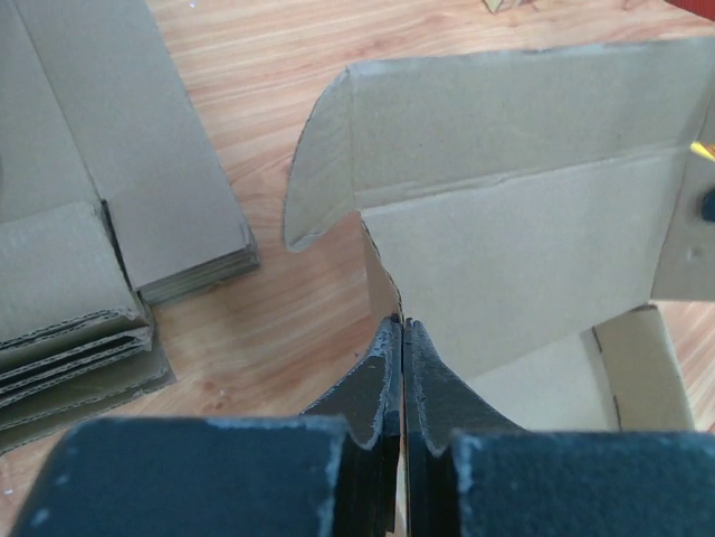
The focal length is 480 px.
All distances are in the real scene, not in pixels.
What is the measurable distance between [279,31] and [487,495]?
0.357 m

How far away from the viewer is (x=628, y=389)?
0.277 meters

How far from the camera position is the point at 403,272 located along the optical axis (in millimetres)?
178

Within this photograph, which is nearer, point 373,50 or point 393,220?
point 393,220

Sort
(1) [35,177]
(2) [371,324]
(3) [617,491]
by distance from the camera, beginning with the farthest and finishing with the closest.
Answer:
(2) [371,324] > (1) [35,177] > (3) [617,491]

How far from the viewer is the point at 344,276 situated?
29.4 cm

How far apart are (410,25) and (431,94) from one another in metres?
0.260

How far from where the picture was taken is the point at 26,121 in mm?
252

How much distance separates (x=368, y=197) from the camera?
163 mm

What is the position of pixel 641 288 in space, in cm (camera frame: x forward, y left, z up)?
(24.2, -15.1, -1.0)

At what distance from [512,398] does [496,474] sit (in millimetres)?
258

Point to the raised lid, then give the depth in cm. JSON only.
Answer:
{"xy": [517, 167], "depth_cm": 17.8}

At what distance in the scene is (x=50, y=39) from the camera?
0.264 m

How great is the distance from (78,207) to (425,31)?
10.99 inches

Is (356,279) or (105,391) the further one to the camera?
(356,279)

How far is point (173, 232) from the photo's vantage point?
23.7 centimetres

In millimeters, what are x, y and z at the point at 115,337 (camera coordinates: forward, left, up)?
(184, 87, -25)

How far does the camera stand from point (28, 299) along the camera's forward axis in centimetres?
21.7
